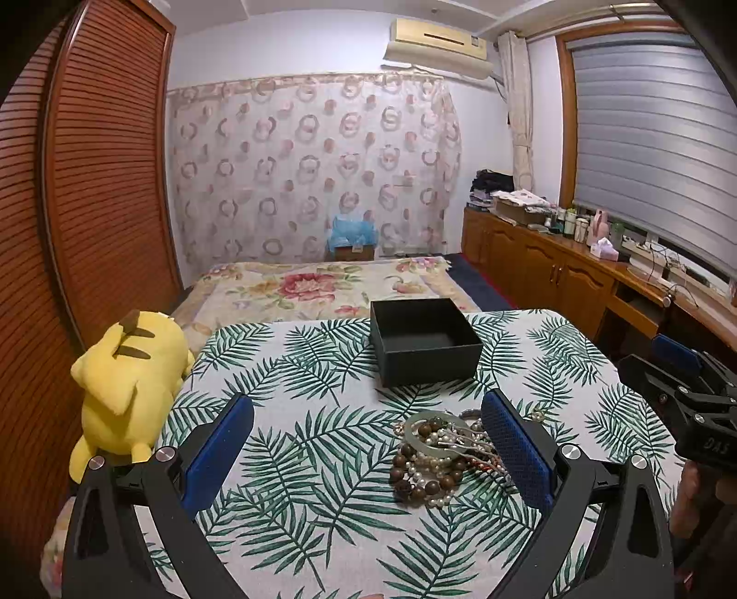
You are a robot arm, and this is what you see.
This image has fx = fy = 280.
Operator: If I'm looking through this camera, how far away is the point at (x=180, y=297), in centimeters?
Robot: The camera is 113.2 centimeters from the point at (x=180, y=297).
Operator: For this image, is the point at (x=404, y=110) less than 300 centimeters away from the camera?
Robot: yes
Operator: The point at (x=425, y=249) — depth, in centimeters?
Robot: It's roughly 232.1 centimeters from the lens.
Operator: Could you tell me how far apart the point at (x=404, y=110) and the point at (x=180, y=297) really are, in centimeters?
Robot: I'd say 200.7 centimeters.
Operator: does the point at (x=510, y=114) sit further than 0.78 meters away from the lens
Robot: yes
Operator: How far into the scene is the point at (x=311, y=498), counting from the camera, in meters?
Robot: Looks like 0.214 meters.
